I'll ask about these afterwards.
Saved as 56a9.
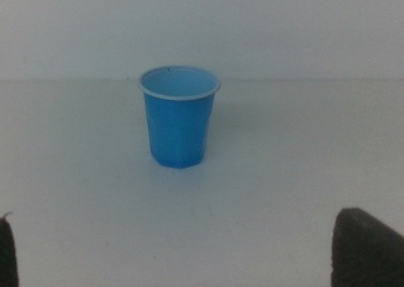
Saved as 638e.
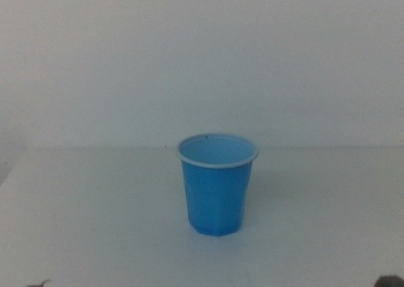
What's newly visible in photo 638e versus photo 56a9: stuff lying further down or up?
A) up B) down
A
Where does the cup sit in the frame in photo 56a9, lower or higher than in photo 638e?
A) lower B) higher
B
